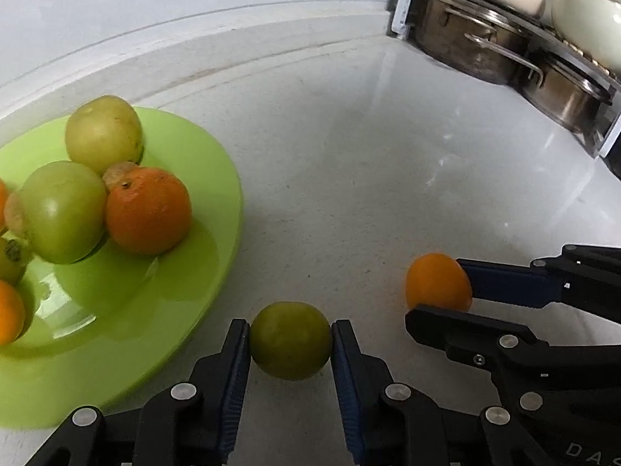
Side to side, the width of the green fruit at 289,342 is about 1.1 in.
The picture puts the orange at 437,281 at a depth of 5.3 in.
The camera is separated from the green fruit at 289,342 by 4.1 in.
